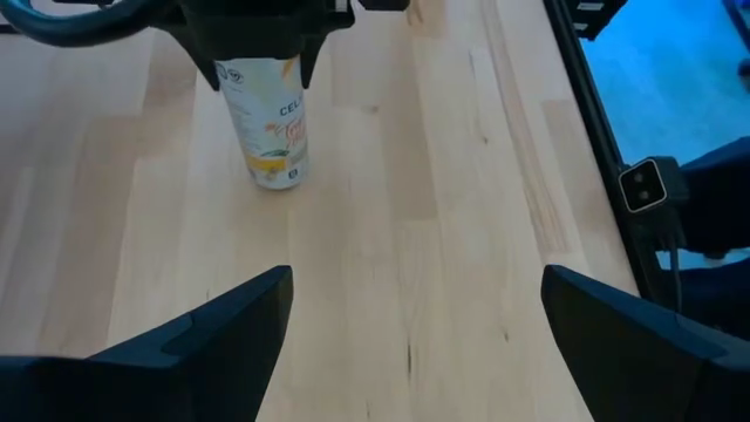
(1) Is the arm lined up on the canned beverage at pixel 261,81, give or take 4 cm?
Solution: no
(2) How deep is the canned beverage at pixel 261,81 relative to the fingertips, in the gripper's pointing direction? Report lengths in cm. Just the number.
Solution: 16
